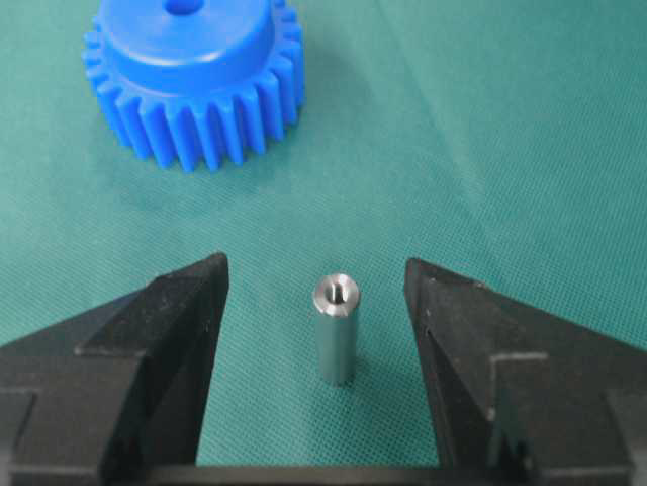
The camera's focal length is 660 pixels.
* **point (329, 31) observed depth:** 0.279 metres
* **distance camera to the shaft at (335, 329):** 0.166 metres
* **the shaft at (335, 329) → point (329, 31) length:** 0.160 metres
